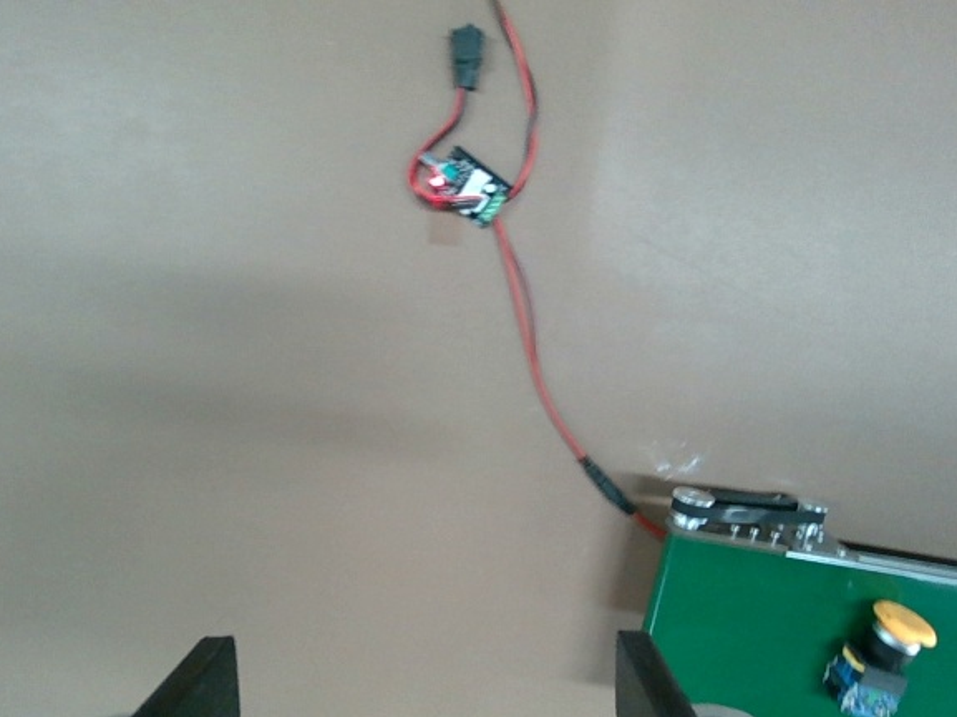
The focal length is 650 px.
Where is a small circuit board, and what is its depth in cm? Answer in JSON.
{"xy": [460, 175], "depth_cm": 44.0}
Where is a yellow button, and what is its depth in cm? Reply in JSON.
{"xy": [906, 626], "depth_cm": 43.8}
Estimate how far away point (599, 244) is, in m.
0.460
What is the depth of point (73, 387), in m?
0.488
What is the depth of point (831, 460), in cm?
49.6
